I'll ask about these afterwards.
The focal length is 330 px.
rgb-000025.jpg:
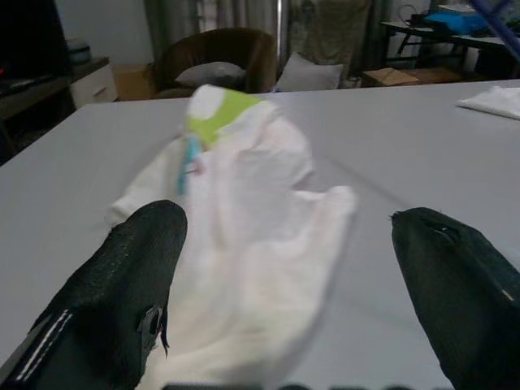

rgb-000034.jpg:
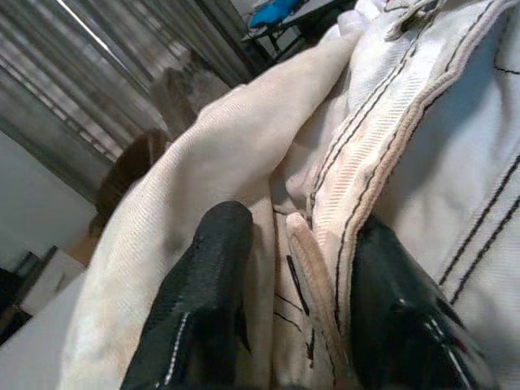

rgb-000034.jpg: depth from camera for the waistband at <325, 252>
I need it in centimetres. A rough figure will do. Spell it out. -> Eight centimetres
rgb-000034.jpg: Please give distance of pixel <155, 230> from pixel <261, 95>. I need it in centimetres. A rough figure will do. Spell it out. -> Seven centimetres
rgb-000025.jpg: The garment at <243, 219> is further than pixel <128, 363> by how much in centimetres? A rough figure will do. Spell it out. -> Twenty centimetres
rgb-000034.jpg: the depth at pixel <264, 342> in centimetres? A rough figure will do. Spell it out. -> Nine centimetres
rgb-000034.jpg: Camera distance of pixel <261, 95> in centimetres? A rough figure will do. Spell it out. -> Thirteen centimetres
